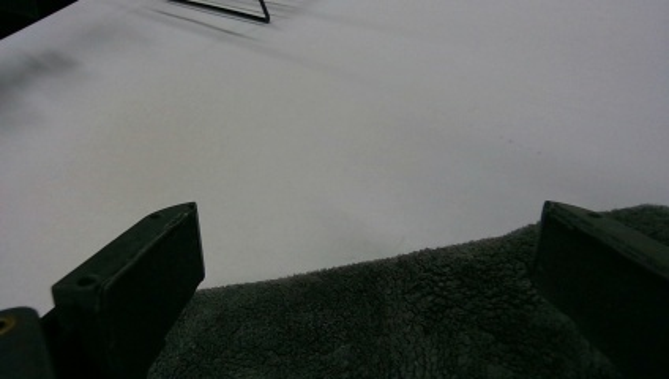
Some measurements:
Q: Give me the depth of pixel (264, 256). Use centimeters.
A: That's 17.2 centimeters.
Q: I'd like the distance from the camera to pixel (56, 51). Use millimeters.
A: Approximately 402 millimeters.
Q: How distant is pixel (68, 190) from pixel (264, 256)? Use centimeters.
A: Roughly 16.9 centimeters in a straight line.
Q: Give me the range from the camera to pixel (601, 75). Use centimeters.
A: Looks like 19.6 centimeters.
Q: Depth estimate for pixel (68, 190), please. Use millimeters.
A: 238 millimeters or so.
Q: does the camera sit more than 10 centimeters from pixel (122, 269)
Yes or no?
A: no
